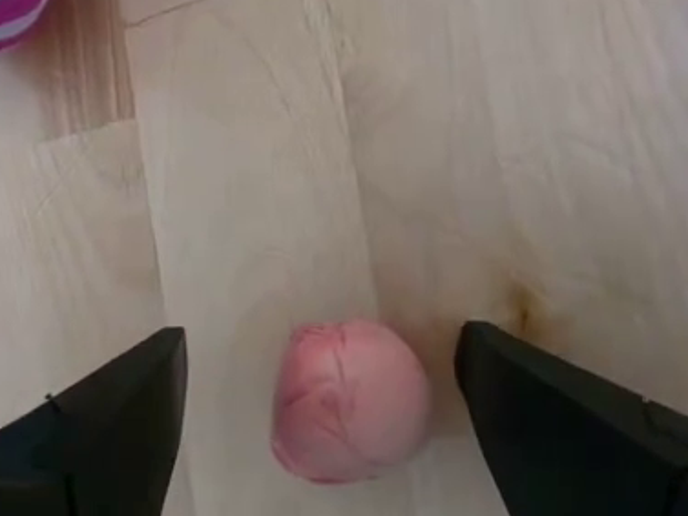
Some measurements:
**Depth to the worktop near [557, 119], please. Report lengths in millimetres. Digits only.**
111

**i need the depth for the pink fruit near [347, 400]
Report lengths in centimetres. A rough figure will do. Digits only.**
10

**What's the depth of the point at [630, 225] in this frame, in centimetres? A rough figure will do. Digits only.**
11

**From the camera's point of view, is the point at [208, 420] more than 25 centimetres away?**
no

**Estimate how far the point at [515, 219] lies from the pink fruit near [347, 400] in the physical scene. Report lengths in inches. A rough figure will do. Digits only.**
2

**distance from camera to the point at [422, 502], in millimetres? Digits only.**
120

